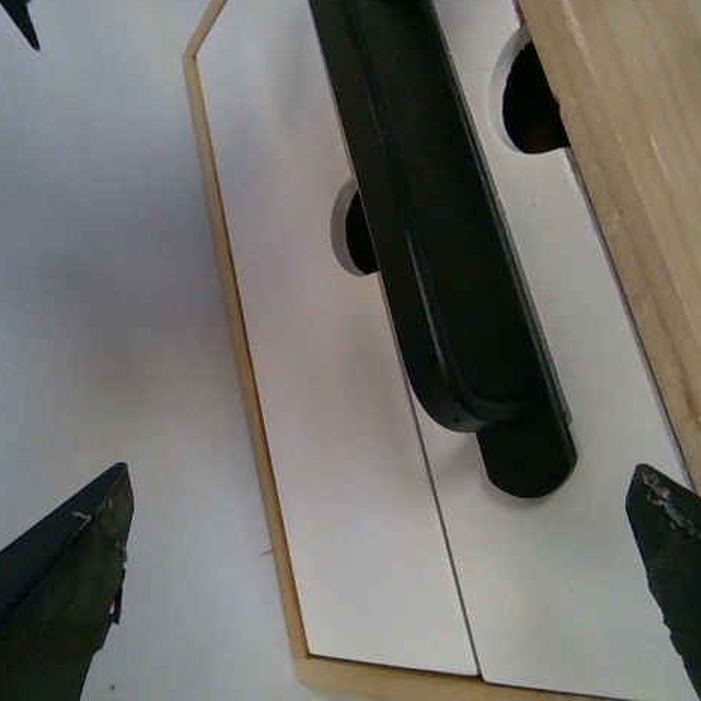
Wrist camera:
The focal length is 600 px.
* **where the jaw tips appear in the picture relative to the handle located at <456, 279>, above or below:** Below
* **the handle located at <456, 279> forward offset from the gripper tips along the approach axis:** 3.2 inches
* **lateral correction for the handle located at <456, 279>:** Right: 1.2 inches
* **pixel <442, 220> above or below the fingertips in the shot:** Above
